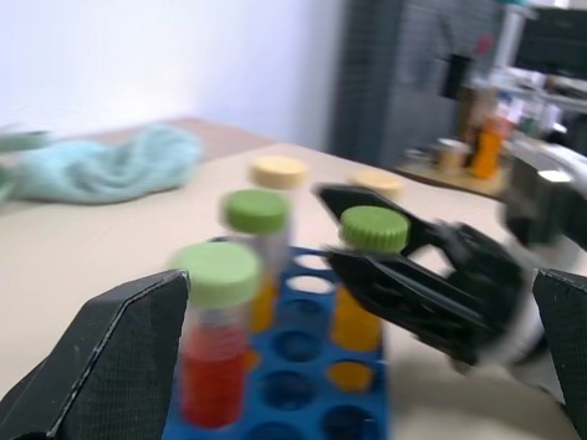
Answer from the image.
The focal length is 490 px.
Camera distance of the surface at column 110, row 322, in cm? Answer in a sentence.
The surface at column 110, row 322 lies at roughly 7.0 cm from the camera.

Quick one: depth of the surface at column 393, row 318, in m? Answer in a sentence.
In this image, the depth of the surface at column 393, row 318 is roughly 0.214 m.

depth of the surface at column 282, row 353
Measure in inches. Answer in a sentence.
Along the camera's viewing axis, the surface at column 282, row 353 is 10.4 in out.

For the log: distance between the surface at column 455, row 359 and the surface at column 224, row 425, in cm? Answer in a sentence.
Between the surface at column 455, row 359 and the surface at column 224, row 425, the distance is 11.2 cm.

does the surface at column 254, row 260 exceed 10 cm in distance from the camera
Yes

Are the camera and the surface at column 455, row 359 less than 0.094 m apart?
No

